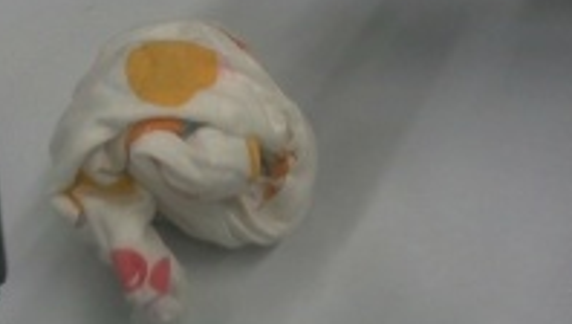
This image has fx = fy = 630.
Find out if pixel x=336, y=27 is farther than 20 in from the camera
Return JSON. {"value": false}
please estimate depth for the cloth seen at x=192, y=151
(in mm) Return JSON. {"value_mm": 168}
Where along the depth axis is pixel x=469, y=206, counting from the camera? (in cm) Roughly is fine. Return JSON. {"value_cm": 23}
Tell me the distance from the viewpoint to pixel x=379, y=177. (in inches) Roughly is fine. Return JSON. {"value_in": 9}
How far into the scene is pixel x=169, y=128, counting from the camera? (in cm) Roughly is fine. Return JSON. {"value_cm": 17}
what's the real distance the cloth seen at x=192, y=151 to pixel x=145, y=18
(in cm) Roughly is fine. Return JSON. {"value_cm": 14}
